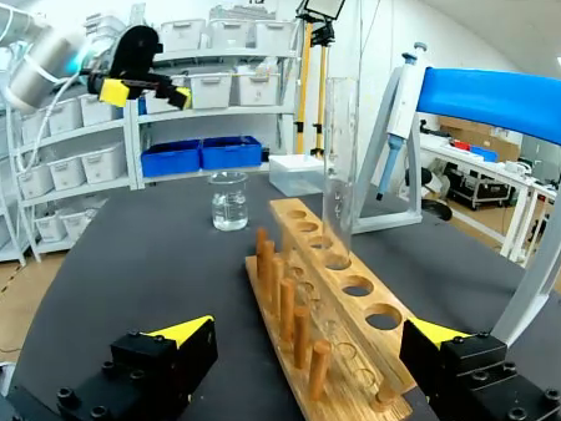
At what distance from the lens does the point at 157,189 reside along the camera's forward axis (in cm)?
63.8

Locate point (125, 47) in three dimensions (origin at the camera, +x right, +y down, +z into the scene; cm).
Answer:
(-22.2, -22.7, 26.6)

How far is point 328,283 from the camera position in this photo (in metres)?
0.162

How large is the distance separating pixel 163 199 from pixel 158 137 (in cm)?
182.3

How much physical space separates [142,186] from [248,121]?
42.99 inches

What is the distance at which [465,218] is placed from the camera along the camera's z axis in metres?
1.936

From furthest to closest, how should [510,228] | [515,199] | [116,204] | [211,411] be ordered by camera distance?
1. [515,199]
2. [510,228]
3. [116,204]
4. [211,411]

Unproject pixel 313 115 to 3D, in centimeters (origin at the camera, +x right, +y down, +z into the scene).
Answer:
(29.1, -89.5, 233.5)

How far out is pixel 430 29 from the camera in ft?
7.619

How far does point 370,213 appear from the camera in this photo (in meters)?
0.481

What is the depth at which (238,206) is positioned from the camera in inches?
16.29

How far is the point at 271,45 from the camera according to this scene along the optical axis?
1586mm

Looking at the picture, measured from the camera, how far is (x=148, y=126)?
1.945m

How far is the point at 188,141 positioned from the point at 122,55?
1.940 m

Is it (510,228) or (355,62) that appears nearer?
(510,228)

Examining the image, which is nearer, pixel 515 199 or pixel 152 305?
pixel 152 305

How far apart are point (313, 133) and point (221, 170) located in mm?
1056

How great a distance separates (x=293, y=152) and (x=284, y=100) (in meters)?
0.572

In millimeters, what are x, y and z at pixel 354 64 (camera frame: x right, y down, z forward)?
(702, -1499, 2291)

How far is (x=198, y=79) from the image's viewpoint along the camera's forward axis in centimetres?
146.8

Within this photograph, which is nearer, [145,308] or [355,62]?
[145,308]

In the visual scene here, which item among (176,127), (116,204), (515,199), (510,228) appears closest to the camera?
(116,204)

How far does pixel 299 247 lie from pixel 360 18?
114.08 inches
